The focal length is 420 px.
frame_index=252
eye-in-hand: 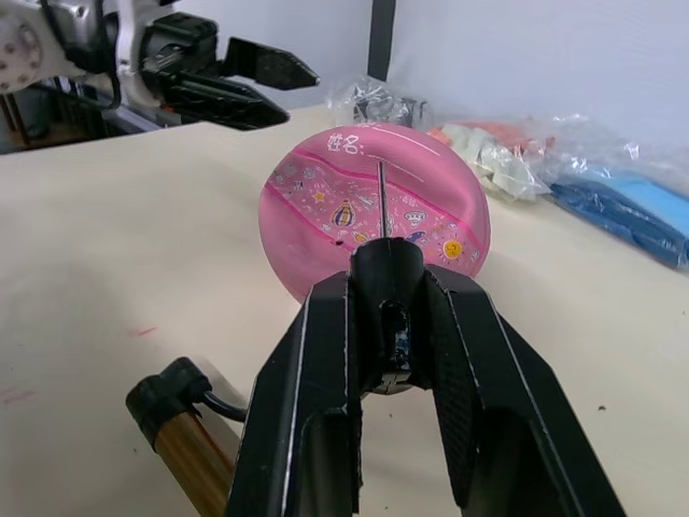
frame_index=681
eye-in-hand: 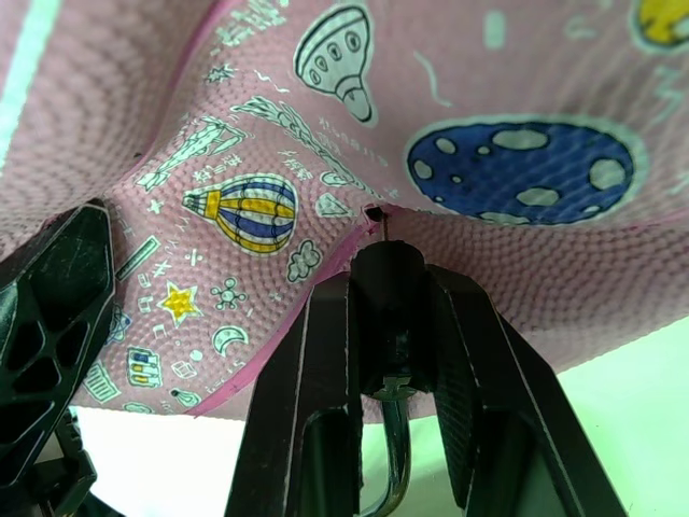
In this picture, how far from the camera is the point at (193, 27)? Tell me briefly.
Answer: 59 mm or so.
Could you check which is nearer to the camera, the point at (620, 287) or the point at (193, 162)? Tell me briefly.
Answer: The point at (620, 287) is nearer.
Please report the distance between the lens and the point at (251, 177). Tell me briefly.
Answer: The depth is 105 mm.
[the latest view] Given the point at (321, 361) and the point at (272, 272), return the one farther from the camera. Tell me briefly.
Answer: It's the point at (272, 272).
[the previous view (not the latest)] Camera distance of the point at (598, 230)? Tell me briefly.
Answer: The point at (598, 230) sits about 508 mm away.
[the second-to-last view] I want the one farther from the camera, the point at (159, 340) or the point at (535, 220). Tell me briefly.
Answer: The point at (535, 220) is further away.
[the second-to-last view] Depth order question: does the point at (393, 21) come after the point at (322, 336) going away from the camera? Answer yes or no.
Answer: Yes
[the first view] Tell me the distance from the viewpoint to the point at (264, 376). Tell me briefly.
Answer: 66 mm.
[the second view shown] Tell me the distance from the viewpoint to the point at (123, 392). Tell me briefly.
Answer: The point at (123, 392) sits about 119 mm away.
